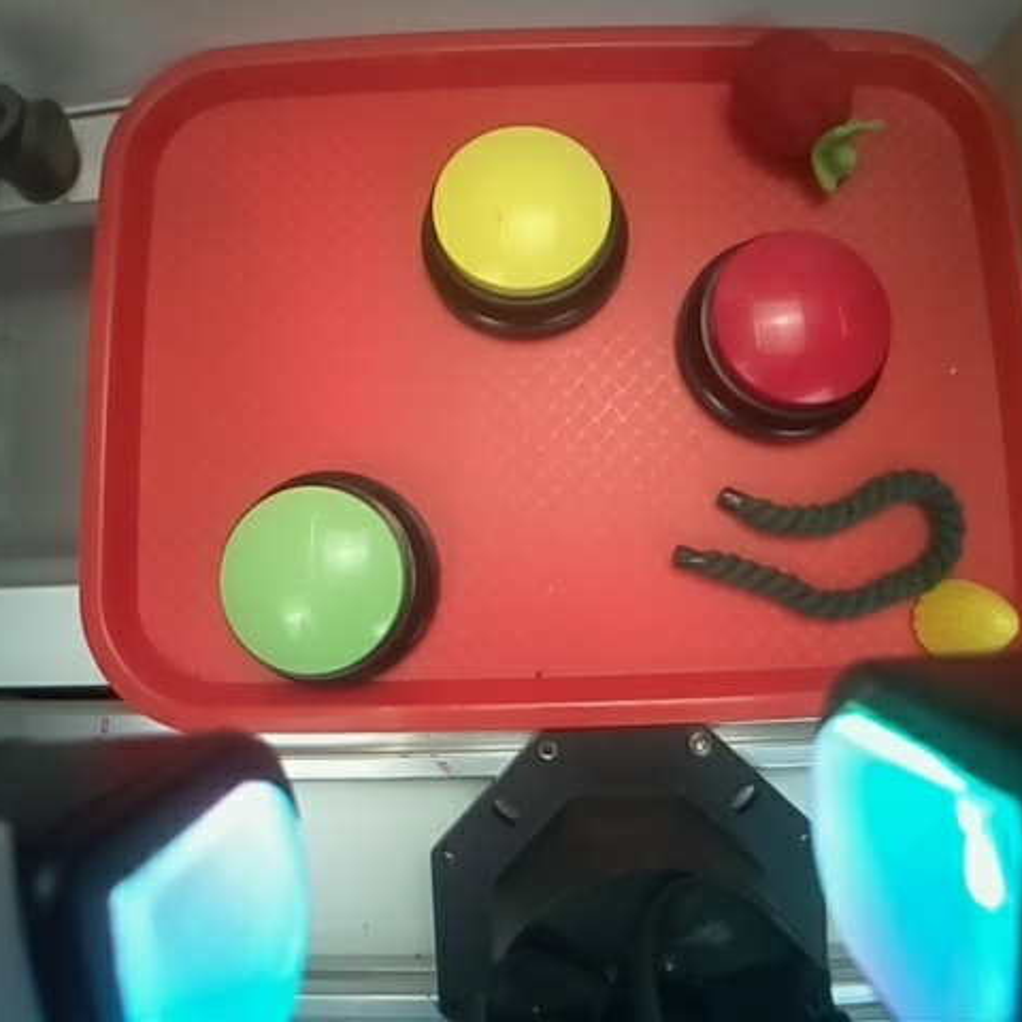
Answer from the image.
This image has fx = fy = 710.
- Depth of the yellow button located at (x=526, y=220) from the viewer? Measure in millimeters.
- about 268 mm
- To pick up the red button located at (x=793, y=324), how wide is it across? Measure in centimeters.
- about 7.3 cm
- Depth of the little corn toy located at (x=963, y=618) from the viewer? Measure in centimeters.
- about 26.8 cm
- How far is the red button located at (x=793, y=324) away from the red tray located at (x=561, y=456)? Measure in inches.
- about 4.1 in
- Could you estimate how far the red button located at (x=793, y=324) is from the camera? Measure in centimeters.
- about 25.9 cm
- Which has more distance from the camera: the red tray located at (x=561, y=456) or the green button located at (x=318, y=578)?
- the red tray
